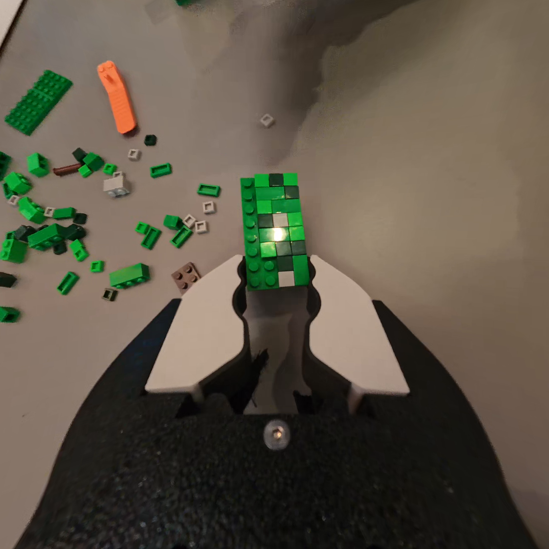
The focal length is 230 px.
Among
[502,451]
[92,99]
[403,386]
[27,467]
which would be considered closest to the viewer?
[403,386]

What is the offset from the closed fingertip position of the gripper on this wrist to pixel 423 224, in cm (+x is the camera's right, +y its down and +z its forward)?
(9.3, -2.2, 0.1)

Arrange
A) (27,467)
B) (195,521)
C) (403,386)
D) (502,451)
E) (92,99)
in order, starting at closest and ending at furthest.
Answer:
(195,521) → (403,386) → (502,451) → (27,467) → (92,99)

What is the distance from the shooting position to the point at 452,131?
6.13 inches

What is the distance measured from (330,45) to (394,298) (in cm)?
20.6

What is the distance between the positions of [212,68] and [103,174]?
0.422 feet

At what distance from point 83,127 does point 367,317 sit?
0.907 ft

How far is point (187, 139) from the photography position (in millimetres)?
185

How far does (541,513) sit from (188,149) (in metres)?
0.30

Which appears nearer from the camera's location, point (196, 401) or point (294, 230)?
point (196, 401)

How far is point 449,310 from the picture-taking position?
0.13 meters

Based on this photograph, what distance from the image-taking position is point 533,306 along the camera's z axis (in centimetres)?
12.7

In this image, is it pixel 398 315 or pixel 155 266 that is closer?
pixel 398 315

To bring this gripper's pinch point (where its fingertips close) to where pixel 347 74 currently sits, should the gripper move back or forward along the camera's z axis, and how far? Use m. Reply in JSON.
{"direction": "forward", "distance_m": 0.033}

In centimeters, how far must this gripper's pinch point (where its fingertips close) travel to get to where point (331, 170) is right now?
7.7

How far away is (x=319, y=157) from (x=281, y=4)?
15.9 cm

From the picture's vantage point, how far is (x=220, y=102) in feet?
0.62

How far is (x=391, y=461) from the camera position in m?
0.05

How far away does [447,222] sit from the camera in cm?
14.4

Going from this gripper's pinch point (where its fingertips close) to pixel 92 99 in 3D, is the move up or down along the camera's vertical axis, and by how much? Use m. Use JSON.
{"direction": "up", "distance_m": 0.150}

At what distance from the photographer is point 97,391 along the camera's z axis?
0.06 meters

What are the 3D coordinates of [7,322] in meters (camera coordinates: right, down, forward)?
(-0.197, 0.036, 0.170)

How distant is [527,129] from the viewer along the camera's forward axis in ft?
0.49

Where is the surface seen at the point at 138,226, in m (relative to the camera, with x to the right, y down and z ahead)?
(-0.100, -0.035, 0.170)

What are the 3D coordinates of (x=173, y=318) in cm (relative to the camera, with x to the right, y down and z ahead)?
(-3.7, 1.6, 8.4)

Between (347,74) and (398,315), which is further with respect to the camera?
(347,74)

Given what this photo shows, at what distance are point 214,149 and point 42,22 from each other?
269 mm
